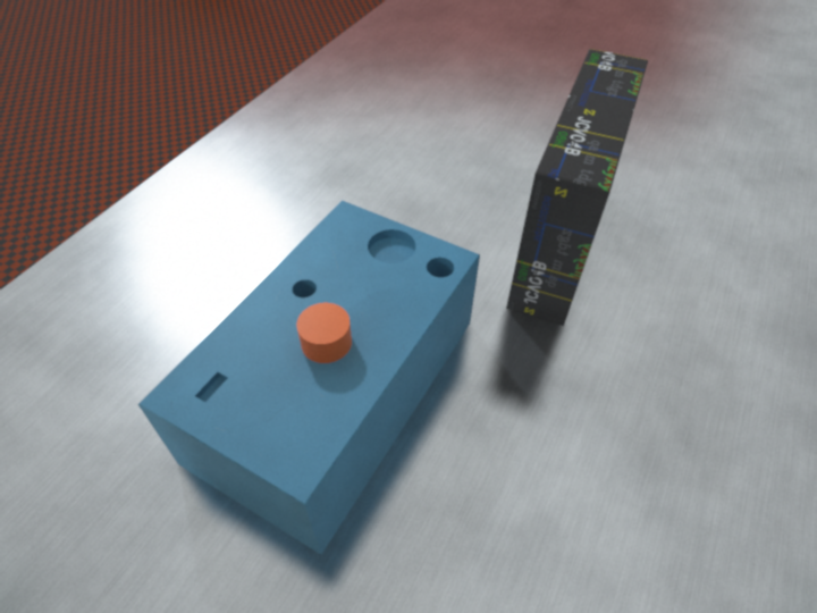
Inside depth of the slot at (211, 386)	4 mm
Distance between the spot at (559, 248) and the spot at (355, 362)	123 mm
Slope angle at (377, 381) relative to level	0 degrees
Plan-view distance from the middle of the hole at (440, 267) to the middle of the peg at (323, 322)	71 mm
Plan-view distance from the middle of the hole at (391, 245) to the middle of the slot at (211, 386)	113 mm
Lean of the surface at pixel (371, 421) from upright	1 degree
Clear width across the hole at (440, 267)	14 mm
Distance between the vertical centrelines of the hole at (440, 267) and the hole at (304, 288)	68 mm
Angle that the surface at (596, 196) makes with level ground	90 degrees
